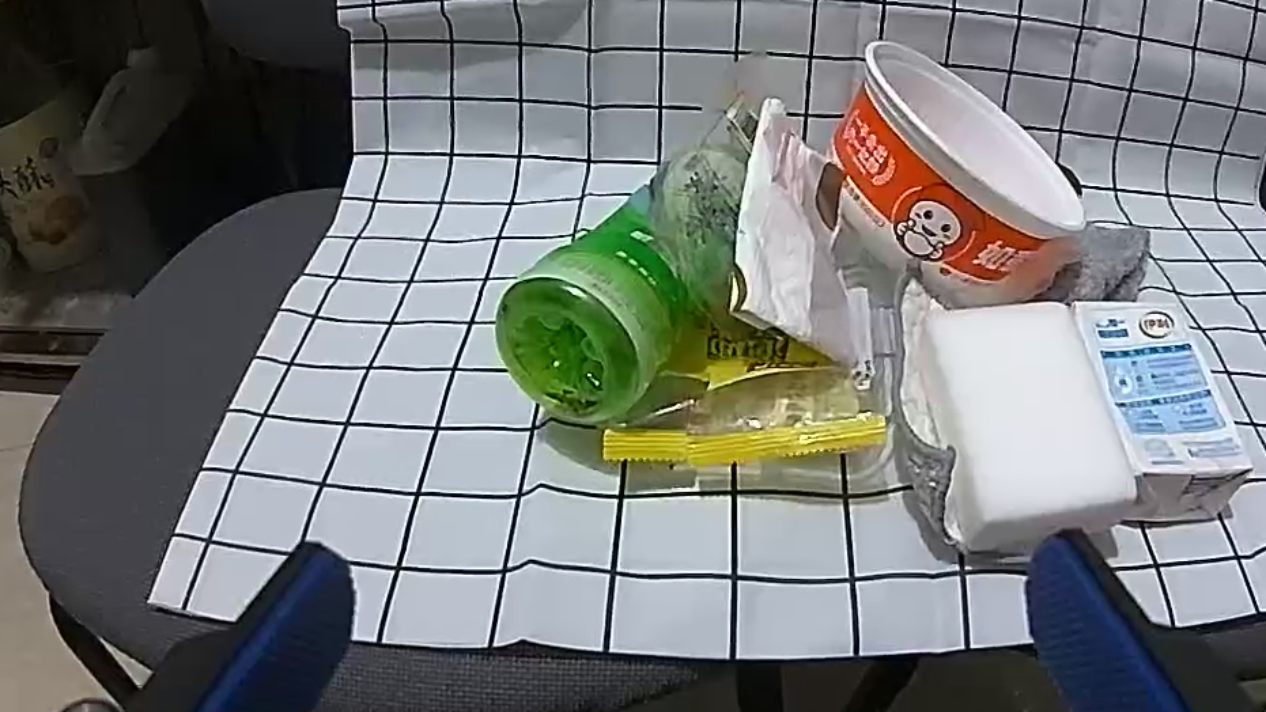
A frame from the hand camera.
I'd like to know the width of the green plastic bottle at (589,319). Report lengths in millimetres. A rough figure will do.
Around 80 millimeters.
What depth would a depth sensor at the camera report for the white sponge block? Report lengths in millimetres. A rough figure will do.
Around 333 millimeters.
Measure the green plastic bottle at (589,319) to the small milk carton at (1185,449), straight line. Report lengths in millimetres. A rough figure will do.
Around 265 millimeters.
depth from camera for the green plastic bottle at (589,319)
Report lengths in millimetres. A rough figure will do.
Around 318 millimeters.
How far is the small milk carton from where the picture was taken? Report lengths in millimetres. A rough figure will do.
Around 323 millimeters.
